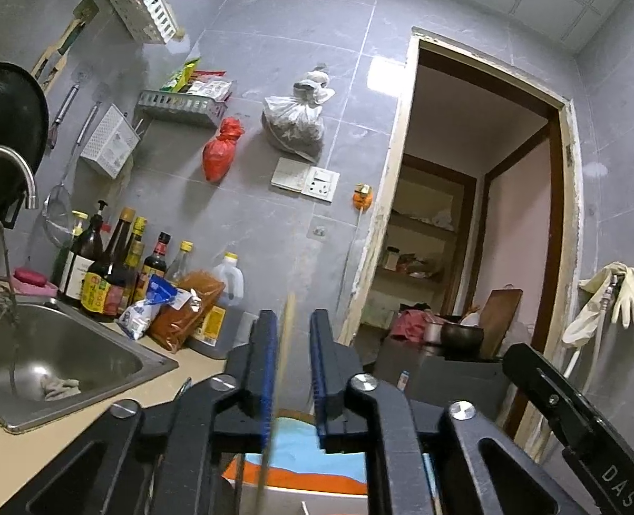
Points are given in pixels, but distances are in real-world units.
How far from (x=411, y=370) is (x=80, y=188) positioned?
1.309 meters

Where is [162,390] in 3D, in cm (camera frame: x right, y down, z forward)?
(-22.9, 20.7, 42.2)

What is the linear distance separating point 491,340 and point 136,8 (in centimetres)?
179.8

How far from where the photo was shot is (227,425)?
7.0 cm

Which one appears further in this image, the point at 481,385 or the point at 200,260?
the point at 481,385

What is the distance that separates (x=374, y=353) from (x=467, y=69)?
1707mm

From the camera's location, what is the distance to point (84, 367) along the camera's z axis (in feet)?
1.661

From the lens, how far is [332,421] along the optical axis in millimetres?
73

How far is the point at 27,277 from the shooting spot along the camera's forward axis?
510 mm

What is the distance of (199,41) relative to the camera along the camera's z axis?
3.061ft

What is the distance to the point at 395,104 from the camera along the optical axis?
0.909 meters

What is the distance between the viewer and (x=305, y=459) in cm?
34.5

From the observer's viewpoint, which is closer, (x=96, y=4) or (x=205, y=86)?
(x=96, y=4)

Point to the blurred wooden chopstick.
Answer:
(285, 330)

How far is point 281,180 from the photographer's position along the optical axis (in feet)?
2.813

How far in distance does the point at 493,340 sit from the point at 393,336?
65.9 centimetres

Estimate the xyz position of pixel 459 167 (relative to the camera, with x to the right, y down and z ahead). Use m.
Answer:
(1.091, -0.662, 2.213)

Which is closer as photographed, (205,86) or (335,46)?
(205,86)
